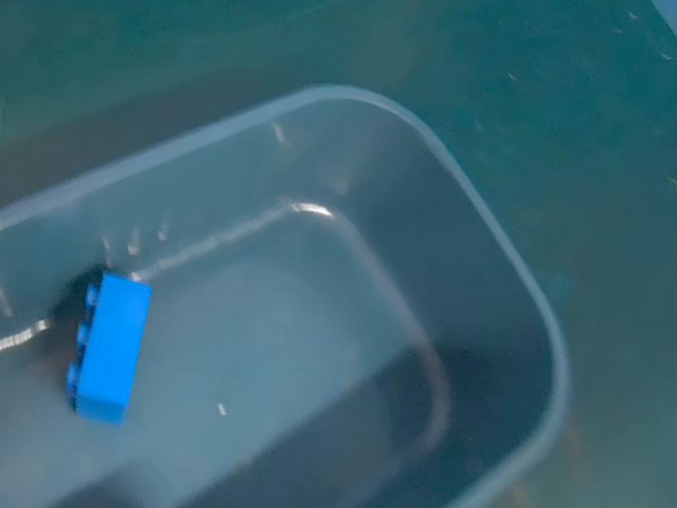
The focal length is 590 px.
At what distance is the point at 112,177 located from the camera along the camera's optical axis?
0.675ft

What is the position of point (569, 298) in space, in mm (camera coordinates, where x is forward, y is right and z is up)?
(362, 125, -27)

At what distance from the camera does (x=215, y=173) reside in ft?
0.804

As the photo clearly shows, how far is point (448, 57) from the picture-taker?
403 millimetres

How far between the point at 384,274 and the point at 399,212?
30mm

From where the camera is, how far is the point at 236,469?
23.8cm

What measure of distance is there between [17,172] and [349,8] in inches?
8.61

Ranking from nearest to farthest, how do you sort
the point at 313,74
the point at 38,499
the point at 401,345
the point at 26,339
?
1. the point at 38,499
2. the point at 26,339
3. the point at 401,345
4. the point at 313,74

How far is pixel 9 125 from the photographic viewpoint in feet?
0.859

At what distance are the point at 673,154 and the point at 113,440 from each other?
0.403 m

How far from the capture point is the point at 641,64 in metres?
0.478

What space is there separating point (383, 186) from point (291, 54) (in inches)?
4.03

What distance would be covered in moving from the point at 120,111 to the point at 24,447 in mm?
160

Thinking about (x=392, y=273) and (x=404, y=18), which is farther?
(x=404, y=18)

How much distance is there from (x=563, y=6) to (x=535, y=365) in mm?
288

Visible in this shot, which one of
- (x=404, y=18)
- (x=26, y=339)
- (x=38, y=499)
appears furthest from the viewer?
(x=404, y=18)

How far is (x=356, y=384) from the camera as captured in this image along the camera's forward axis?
0.280 m

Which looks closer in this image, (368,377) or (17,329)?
(17,329)

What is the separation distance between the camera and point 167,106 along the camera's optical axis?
302mm

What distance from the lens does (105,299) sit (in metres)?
0.216

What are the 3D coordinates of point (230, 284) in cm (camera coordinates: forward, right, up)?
(27.3, -5.2, -1.4)

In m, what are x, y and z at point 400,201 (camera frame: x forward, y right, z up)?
(0.296, 0.026, 0.020)

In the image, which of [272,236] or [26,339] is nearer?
[26,339]
